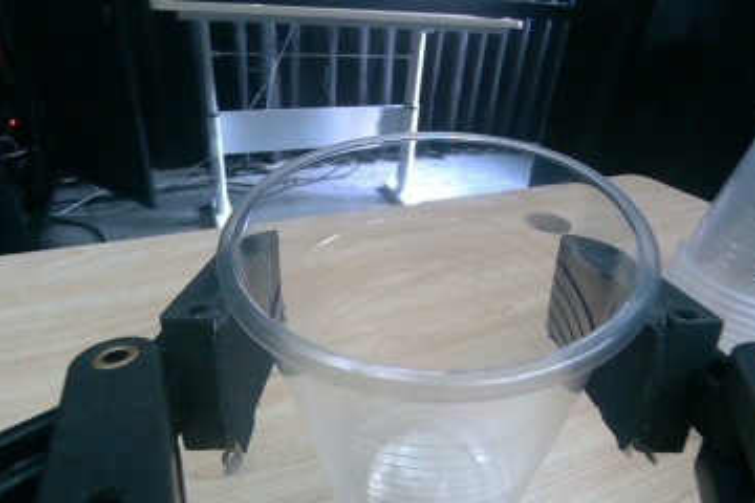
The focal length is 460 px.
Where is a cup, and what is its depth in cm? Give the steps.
Pixel: (460, 409)
Endpoints: (235, 316), (646, 316)
Apparent size = 646 - 235 = 411 px
Physical size: about 5.8 cm
Distance = focal length * physical size / apparent size = 460 * 5.8 / 411 = 6.5 cm
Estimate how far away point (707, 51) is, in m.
1.223
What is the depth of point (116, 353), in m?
0.069
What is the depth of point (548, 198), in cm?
10.0
